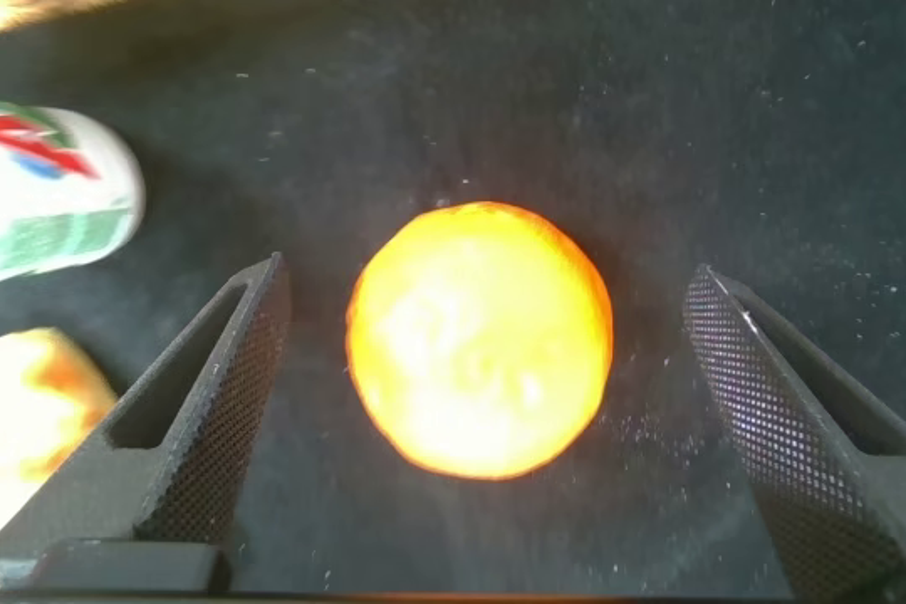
- The orange bun — depth?
- ~11.9 centimetres
- Confirm or deny: the orange bun is wider than 3 centimetres.
- Yes
